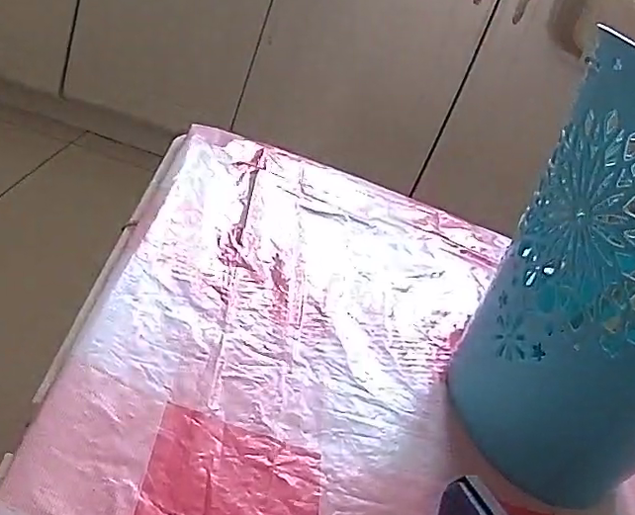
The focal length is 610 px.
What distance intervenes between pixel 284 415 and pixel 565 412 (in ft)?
0.335

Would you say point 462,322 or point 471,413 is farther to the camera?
point 462,322

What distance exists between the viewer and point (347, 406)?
0.723 feet

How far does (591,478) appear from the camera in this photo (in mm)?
212

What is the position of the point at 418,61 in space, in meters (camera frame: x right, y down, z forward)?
(0.192, -0.350, 1.054)

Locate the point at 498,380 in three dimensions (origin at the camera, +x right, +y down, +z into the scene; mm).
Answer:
(71, 45, 225)

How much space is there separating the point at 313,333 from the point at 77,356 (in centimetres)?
9.9

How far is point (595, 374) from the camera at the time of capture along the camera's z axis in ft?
0.629

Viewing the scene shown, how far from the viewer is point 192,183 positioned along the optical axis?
294 mm

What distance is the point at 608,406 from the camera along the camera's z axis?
0.193m

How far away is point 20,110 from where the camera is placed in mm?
1198

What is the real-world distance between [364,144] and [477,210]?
256 millimetres

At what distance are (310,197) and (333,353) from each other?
4.74 inches

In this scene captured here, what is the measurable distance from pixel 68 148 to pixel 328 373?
107.8 centimetres

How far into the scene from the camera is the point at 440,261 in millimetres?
343

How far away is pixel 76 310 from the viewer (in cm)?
81.2

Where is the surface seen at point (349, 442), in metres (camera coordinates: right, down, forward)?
(0.013, 0.064, 0.207)

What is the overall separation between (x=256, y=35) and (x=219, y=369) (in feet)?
3.194

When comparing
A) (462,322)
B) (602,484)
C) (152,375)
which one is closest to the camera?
(152,375)

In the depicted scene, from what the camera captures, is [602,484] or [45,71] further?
[45,71]

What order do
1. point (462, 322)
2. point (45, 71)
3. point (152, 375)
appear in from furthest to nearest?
point (45, 71) → point (462, 322) → point (152, 375)

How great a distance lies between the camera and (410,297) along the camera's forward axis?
0.985ft

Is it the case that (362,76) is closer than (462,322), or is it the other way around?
(462,322)
